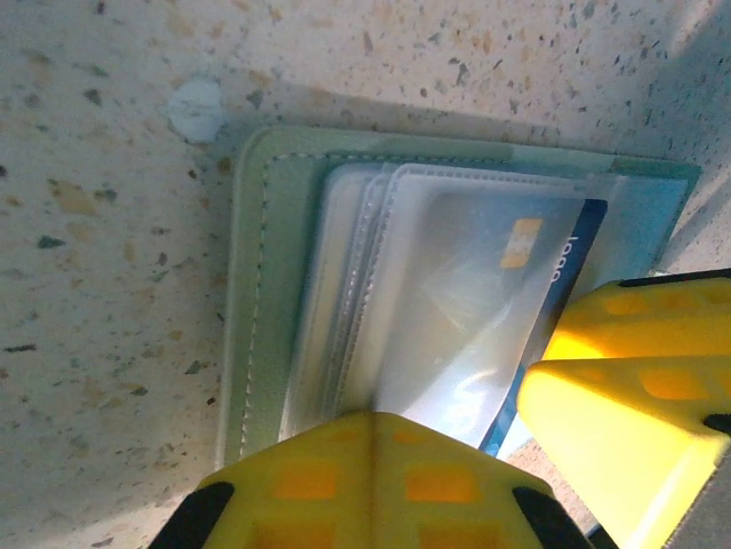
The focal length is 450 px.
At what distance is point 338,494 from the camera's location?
62 mm

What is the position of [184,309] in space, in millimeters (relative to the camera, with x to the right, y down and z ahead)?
(-28, 5, 68)

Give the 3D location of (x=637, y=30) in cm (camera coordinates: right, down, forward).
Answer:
(6.4, -5.7, 10.3)

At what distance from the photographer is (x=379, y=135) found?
0.238 feet

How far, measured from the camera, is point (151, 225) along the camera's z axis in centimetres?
6.0

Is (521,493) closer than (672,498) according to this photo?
Yes

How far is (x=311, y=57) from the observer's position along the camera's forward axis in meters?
0.063

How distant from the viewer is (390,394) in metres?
0.096

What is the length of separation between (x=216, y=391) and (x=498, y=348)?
2.71 inches

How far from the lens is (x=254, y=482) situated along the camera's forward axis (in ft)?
0.211

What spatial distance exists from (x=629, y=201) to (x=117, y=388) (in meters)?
0.136

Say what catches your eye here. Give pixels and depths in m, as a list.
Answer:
- blue credit card [568, 280]: 0.121 m

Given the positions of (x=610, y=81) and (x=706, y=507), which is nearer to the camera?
(x=706, y=507)

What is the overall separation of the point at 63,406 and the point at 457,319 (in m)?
0.073

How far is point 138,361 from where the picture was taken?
6.8 centimetres

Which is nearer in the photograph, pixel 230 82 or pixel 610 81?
pixel 230 82

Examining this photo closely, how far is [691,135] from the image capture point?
0.146 metres
